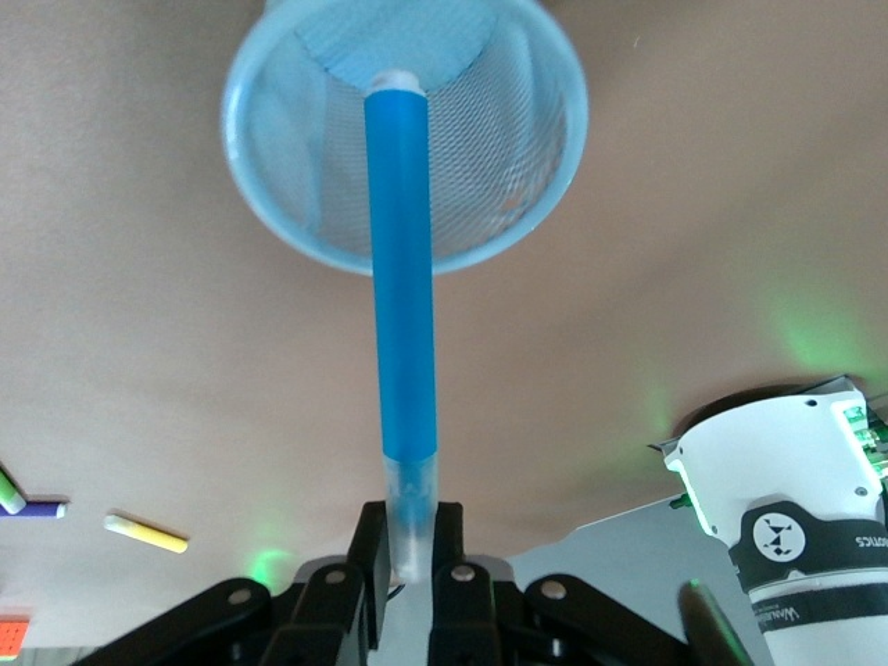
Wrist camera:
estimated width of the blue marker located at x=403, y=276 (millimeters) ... 14
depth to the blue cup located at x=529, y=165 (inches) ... 6
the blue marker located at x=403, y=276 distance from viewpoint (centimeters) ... 13
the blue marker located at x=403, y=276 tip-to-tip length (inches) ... 5
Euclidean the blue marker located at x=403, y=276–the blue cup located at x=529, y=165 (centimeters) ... 6
